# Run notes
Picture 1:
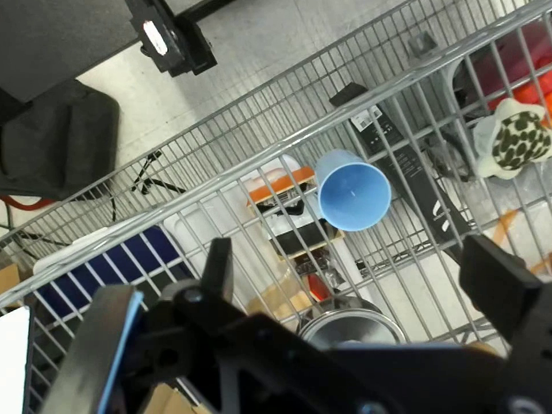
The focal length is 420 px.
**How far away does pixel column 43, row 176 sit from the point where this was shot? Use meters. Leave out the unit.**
0.933

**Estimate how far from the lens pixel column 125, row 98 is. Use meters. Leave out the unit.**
0.979

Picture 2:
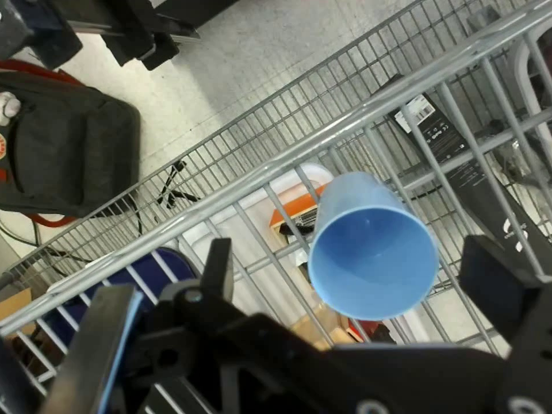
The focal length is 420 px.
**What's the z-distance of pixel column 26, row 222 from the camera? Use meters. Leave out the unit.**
1.100

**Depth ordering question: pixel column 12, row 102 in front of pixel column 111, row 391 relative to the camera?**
nope

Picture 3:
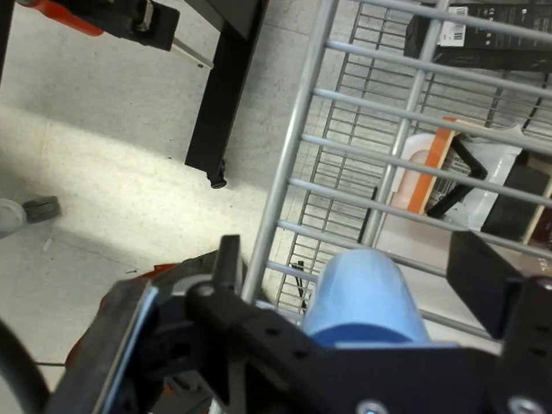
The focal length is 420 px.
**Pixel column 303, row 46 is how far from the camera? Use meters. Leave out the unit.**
0.812

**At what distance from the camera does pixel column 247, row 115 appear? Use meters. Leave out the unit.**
0.848

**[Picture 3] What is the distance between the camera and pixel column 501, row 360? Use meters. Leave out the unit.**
0.080

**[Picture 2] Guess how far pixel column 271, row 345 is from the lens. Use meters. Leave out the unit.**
0.087

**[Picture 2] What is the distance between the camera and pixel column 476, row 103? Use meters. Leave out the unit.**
0.796

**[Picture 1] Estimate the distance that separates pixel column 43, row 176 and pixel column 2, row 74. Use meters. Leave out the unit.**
0.715

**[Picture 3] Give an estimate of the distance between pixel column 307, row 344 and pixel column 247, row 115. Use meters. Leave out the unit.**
0.791

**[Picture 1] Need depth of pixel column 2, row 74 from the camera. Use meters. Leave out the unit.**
0.296

